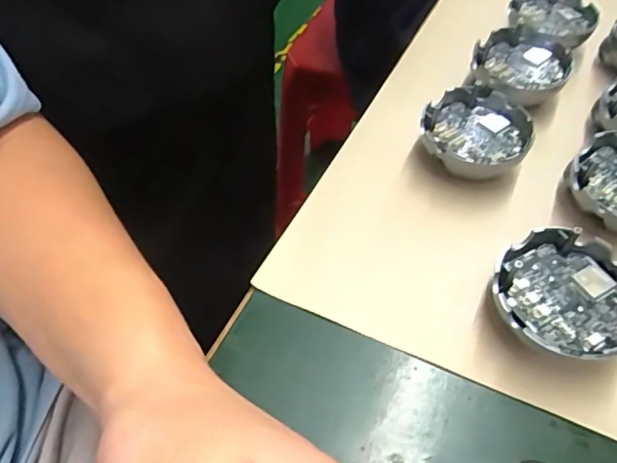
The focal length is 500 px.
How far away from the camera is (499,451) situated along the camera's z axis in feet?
0.737

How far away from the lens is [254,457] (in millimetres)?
159

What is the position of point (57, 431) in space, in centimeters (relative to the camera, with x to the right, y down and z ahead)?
(-17.4, 13.8, 36.0)

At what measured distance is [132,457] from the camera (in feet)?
0.512

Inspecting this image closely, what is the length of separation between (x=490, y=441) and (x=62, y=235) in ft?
0.741

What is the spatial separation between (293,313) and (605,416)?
0.535 feet

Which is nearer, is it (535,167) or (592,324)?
(592,324)

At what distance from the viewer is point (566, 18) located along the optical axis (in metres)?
0.410

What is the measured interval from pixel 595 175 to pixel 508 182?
0.176ft

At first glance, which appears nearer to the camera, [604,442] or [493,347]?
[604,442]

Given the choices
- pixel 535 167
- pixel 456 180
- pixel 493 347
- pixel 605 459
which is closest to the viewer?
pixel 605 459

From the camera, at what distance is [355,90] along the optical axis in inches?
32.33

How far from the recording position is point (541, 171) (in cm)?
37.5

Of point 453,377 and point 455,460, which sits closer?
point 455,460

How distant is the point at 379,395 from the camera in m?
0.245

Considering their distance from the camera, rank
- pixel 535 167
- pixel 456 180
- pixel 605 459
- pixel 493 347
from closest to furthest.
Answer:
1. pixel 605 459
2. pixel 493 347
3. pixel 456 180
4. pixel 535 167

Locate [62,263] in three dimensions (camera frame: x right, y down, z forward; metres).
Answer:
(-0.111, 0.015, 0.235)

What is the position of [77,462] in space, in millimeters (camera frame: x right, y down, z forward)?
(-158, 159, 356)

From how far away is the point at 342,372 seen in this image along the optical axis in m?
0.255

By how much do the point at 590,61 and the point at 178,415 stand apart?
17.10 inches

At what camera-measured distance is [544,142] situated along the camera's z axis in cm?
36.9

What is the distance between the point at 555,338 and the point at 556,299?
0.91 inches

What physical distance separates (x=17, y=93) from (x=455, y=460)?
1.029 feet
